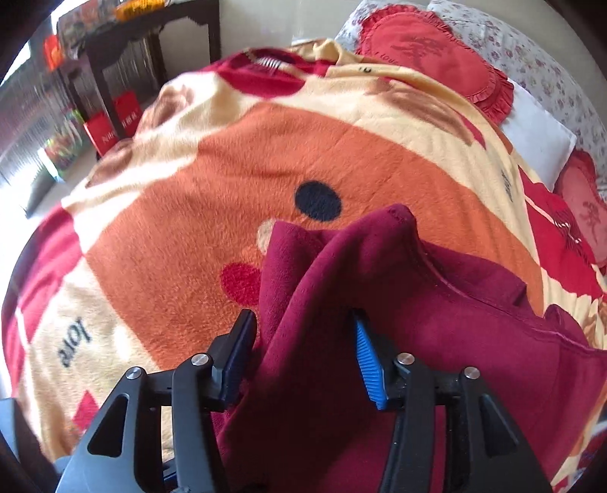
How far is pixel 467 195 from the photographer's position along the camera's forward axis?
152 millimetres

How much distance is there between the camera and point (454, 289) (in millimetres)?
116

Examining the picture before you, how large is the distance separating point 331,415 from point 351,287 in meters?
0.068

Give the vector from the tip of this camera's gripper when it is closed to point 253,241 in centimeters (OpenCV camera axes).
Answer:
(-3.6, -4.6, 2.9)

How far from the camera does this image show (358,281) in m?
0.107

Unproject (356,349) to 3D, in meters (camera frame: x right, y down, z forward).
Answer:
(0.024, 0.043, 0.099)

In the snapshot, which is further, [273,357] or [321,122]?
[321,122]

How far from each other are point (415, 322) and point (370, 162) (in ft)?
0.386

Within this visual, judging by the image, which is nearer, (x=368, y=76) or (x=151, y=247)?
(x=151, y=247)

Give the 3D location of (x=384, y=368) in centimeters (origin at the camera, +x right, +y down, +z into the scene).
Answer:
(2.7, 3.8, 6.9)

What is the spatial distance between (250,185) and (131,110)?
1.383m

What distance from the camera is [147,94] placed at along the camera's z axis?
1341mm

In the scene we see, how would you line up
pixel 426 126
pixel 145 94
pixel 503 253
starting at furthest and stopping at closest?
1. pixel 145 94
2. pixel 426 126
3. pixel 503 253

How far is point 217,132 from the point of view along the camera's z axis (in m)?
0.176

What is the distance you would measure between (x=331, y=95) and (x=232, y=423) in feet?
0.970

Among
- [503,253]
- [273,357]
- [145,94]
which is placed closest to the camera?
[273,357]

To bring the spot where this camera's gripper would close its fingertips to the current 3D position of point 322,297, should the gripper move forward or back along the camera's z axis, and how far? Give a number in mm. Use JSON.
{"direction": "back", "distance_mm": 32}

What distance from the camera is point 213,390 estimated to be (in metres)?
0.062

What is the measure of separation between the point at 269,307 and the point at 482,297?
5.01 inches

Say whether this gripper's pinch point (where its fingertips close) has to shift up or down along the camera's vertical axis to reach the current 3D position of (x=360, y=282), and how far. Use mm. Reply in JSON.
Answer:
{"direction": "up", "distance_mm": 24}

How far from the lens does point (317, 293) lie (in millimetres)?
96

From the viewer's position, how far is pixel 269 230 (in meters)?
0.159

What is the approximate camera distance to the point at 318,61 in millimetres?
271

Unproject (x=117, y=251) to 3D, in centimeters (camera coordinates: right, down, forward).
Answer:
(-14.3, -0.2, 13.8)

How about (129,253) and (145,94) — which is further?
(145,94)

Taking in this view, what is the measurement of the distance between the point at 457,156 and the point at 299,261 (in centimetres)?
17.9

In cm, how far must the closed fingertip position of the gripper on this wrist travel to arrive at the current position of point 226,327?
5.2
